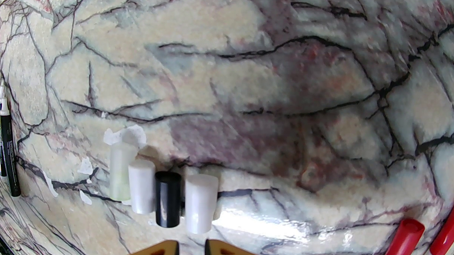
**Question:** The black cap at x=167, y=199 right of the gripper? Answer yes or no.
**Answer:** No.

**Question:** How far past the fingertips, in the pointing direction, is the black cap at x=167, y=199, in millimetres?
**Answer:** 35

